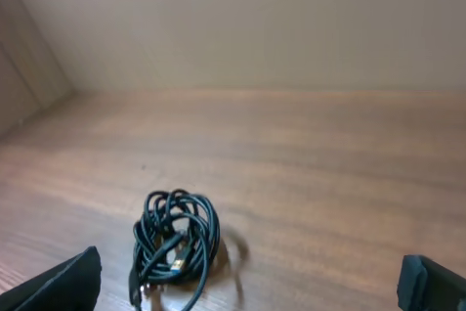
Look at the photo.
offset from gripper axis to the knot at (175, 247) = 9.3 centimetres left, then 17.9 centimetres down
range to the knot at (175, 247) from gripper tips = 29.4 centimetres
